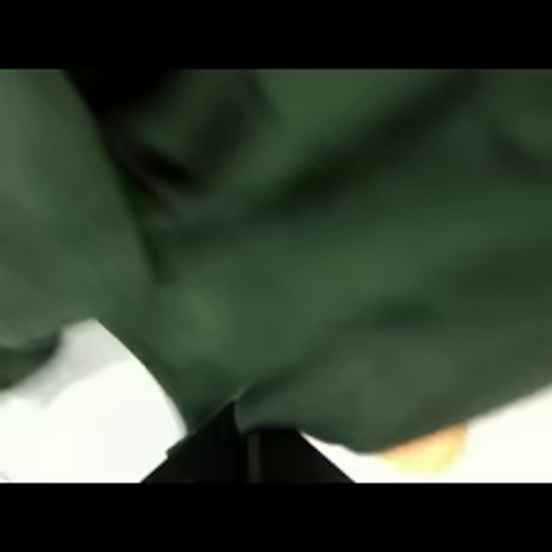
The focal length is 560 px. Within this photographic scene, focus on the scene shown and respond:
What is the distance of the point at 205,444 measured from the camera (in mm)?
152

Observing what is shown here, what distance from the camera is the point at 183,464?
14.0cm

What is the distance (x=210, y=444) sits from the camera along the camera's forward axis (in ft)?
0.50
